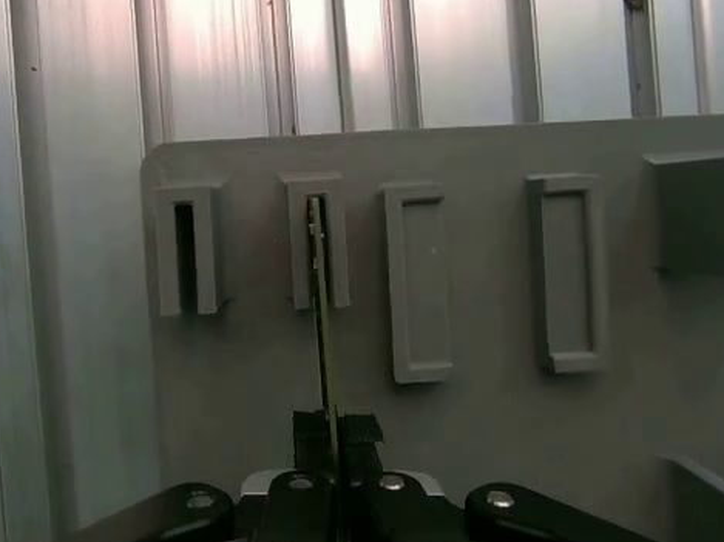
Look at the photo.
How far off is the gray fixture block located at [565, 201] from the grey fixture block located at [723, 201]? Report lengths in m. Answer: 0.039
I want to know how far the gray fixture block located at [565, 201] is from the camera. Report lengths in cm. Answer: 18.1
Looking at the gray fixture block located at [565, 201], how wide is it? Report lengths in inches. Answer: 0.8
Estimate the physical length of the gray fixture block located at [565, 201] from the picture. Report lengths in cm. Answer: 5.8
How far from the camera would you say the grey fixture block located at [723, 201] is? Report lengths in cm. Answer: 16.2
